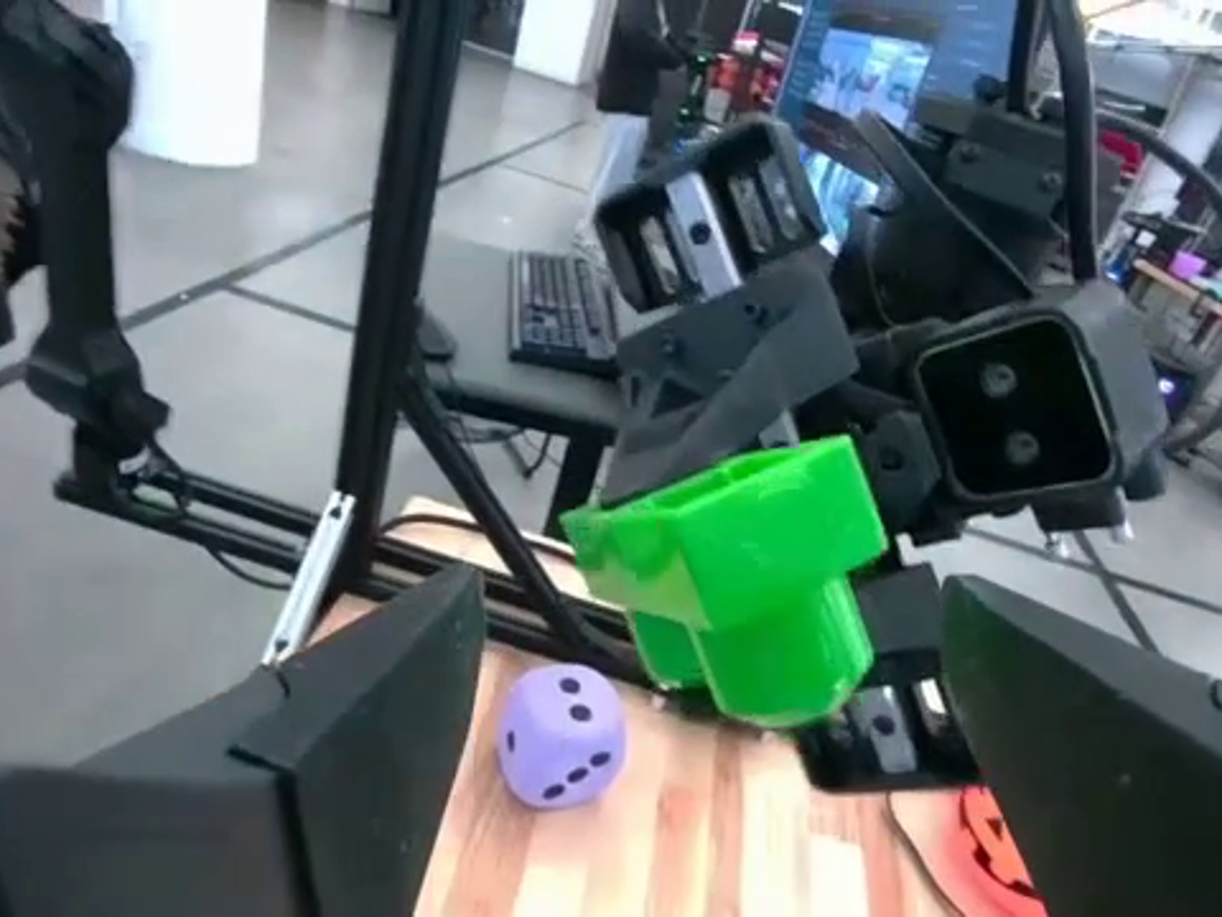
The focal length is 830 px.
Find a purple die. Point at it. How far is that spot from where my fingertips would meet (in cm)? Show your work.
Where the fingertips would meet: at (717, 603), depth: about 10.9 cm
Purple die: at (561, 737), depth: about 60.4 cm
Forward = object depth - fingertip depth = 60.4 - 10.9 = 49.5 cm
Right of the fingertips: about -6.5 cm
Down from the fingertips: about 18.2 cm
Straight-line distance = sqrt(forward^2 + right^2 + down^2) = sqrt(49.5^2 + (-6.5)^2 + 18.2^2) = 53.1 cm
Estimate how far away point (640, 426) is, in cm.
19.9
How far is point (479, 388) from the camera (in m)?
1.065
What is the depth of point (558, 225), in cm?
465.5
